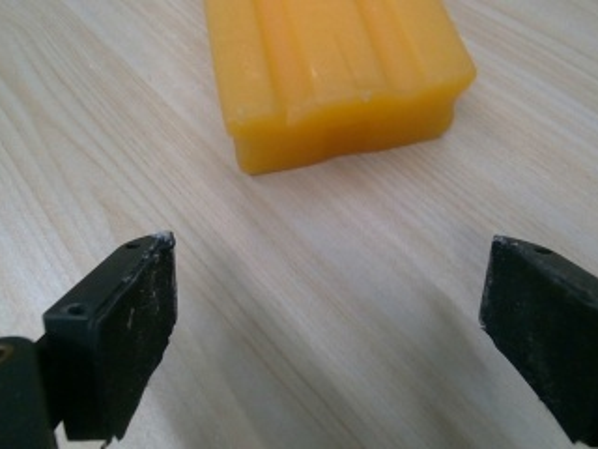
Prompt: How far into the scene is the block at (339, 75), counting from the camera?
(A) 192 mm
(B) 68 mm
(C) 114 mm
(D) 322 mm
Response: C

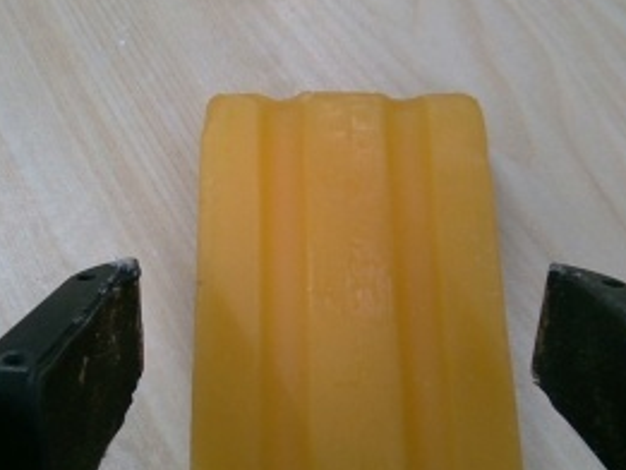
Prompt: How far into the scene is the orange ridged block at (353, 322), counting from the camera?
(A) 256 mm
(B) 118 mm
(C) 558 mm
(D) 54 mm
Response: B

